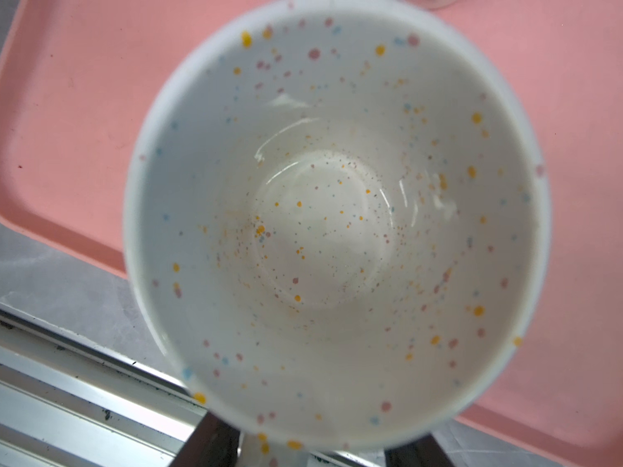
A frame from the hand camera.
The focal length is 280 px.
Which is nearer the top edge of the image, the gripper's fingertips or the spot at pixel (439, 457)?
the gripper's fingertips
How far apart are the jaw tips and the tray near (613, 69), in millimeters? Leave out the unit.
221
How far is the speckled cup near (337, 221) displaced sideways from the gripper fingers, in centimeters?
1.3 to the right
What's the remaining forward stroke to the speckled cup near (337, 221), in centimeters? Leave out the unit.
6.7
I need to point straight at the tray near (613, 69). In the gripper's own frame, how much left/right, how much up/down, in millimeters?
165 to the right, 97 up
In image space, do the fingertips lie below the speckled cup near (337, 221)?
yes
